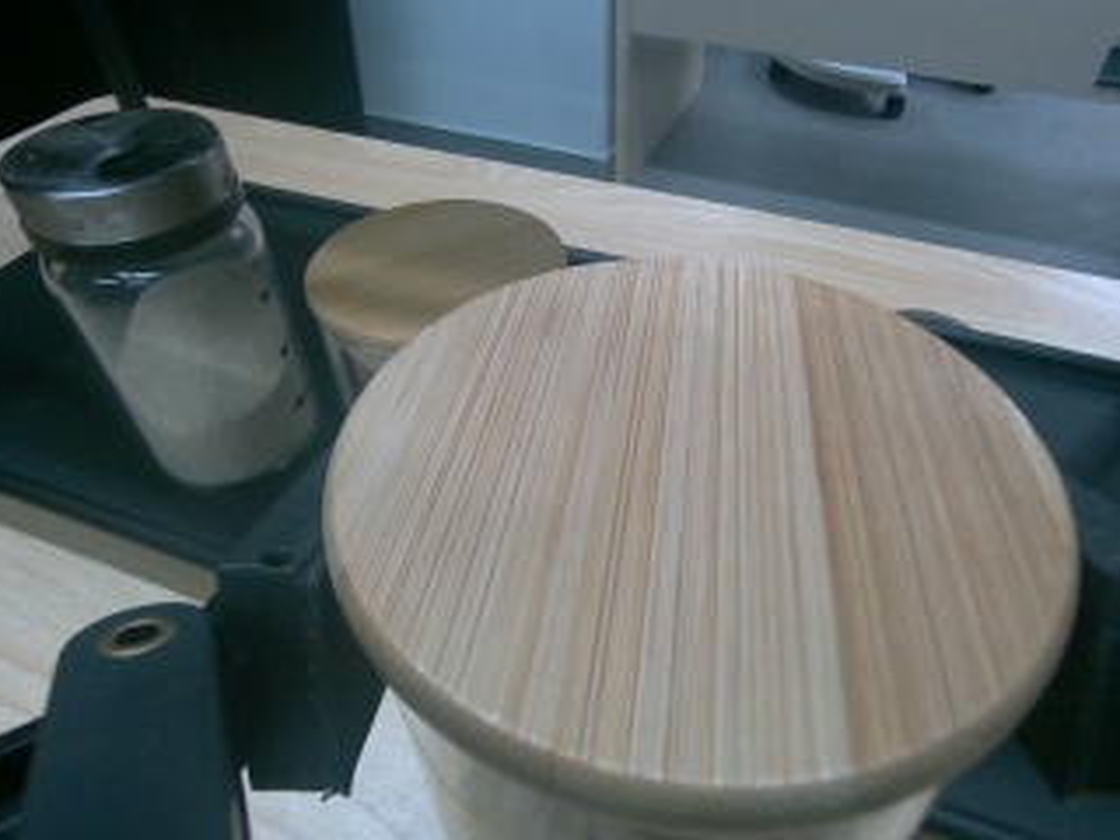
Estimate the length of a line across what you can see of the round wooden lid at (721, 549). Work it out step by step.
True size ~ 6.5 cm
Endpoints: (327, 549), (1076, 549)
Size in the image = 1076 - 327 = 749 px
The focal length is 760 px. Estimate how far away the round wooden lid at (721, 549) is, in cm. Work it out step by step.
Distance = focal length * true size / size in the image = 760 * 6.5 / 749 = 6.6 cm
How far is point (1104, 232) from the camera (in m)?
1.550
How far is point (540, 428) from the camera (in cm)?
7.7
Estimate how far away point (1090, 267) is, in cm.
146.2
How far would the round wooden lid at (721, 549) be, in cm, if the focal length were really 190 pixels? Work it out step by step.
Distance = focal length * true size / size in the image = 190 * 6.5 / 749 = 1.6 cm
